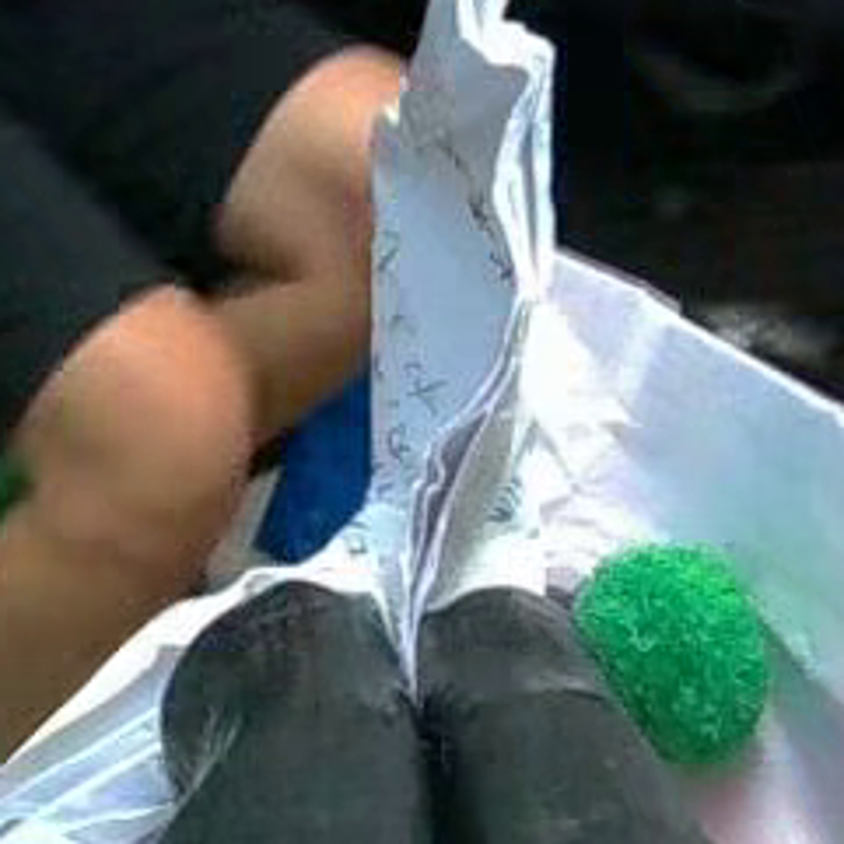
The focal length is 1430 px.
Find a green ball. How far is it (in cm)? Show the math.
Pixel: (663, 614)
Edges: (631, 551), (740, 751)
Apparent span = √((740 - 631)² + (751 - 551)²) = 228 px
True span ≈ 1.8 cm
Depth = focal length · true span / apparent span = 1430 · 1.8 / 228 = 11.3 cm
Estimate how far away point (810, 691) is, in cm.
11.5
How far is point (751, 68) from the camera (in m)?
0.986
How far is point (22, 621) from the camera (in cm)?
82.3
